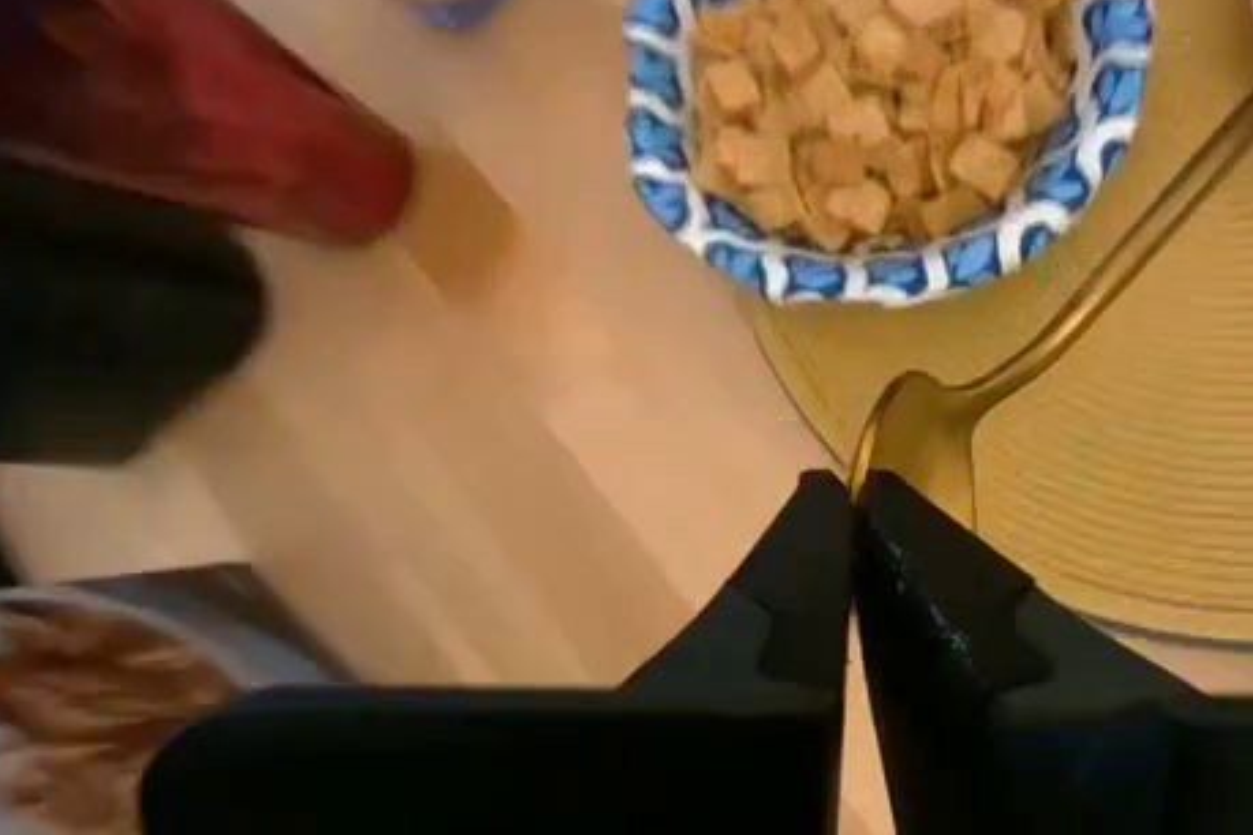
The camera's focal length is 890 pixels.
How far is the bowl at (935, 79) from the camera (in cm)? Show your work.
True size ≈ 18.1 cm
Edges: (629, 79), (1145, 79)
Size in the image = 1145 - 629 = 516 px
Distance = focal length × true size / size in the image = 890 × 18.1 / 516 = 31.2 cm
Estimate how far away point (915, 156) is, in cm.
31.4
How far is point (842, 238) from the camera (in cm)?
32.3
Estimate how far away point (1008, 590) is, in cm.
7.3
